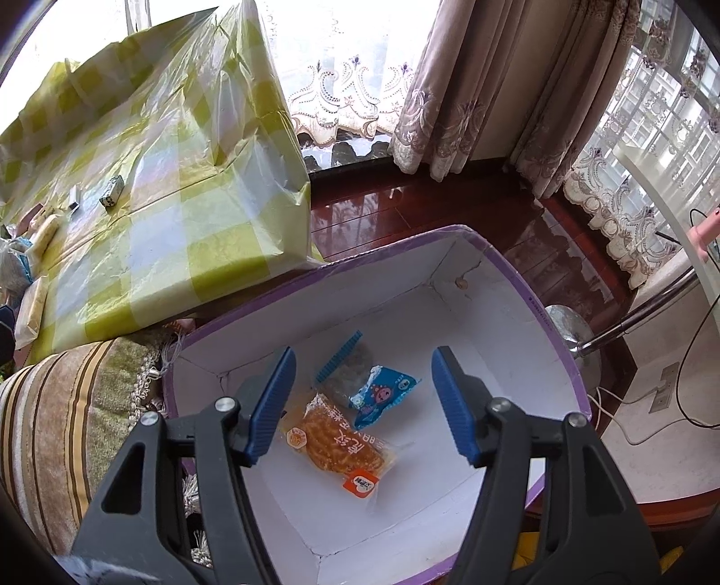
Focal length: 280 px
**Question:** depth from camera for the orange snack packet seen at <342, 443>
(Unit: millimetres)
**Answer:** Around 206 mm.

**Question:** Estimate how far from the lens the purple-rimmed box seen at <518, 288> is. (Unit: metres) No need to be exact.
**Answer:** Around 0.24 m.

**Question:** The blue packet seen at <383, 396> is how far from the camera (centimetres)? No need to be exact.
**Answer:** Around 24 cm.

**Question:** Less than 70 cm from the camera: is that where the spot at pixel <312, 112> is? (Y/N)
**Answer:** N.

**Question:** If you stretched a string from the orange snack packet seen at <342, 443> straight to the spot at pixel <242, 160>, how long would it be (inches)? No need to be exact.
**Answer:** Around 10 in.

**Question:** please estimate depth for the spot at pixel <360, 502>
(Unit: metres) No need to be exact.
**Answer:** Around 0.21 m.

